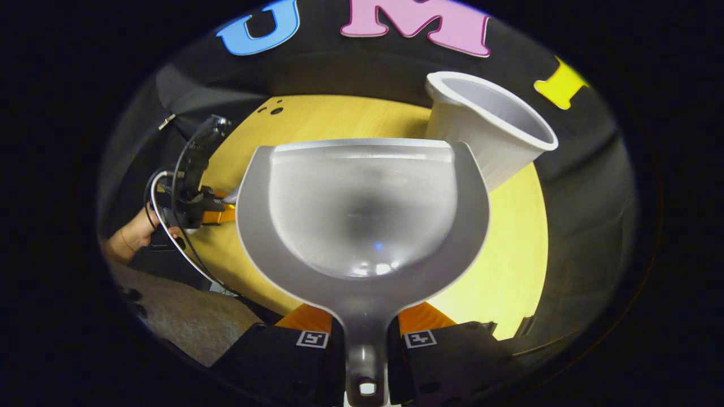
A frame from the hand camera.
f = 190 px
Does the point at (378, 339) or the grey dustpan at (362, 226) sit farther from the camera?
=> grey dustpan at (362, 226)
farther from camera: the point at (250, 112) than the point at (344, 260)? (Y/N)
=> Y
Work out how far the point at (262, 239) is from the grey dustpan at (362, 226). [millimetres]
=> 87
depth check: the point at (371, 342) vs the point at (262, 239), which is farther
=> point at (262, 239)
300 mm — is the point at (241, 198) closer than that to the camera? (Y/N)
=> Y
